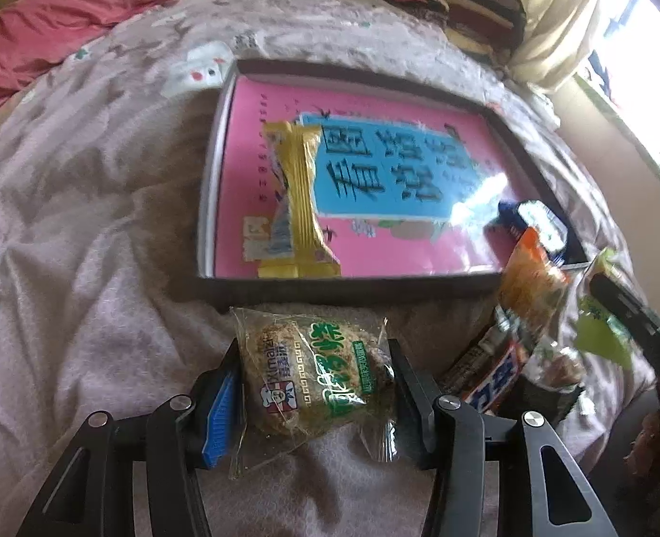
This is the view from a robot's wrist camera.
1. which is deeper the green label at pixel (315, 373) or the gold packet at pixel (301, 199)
The gold packet.
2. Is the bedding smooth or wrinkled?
wrinkled
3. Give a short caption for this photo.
Gripper around a wrapped snack on a bed
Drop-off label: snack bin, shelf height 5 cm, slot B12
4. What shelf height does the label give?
5 cm
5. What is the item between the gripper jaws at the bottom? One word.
snack
